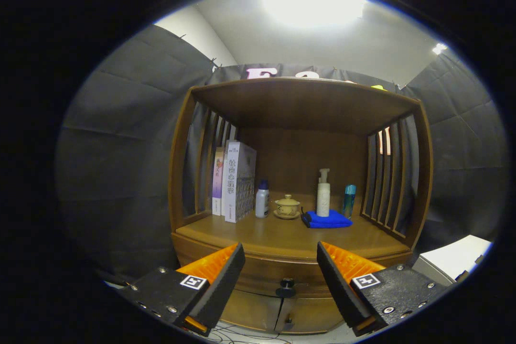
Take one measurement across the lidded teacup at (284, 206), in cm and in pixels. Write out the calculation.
Actual size ≈ 7.2 cm
Opposite edges: (276, 206), (300, 206)
Size in pixels = 300 - 276 = 24 px
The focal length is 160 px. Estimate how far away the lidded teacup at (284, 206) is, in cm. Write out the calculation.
Distance from the camera = focal length · actual size / size in pixels = 160 · 7.2 / 24 = 48.0 cm
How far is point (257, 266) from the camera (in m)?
0.246
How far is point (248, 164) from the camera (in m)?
0.471
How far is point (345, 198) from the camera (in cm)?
47.6
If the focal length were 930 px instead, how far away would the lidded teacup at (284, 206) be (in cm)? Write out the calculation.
Distance from the camera = focal length · actual size / size in pixels = 930 · 7.2 / 24 = 279.0 cm
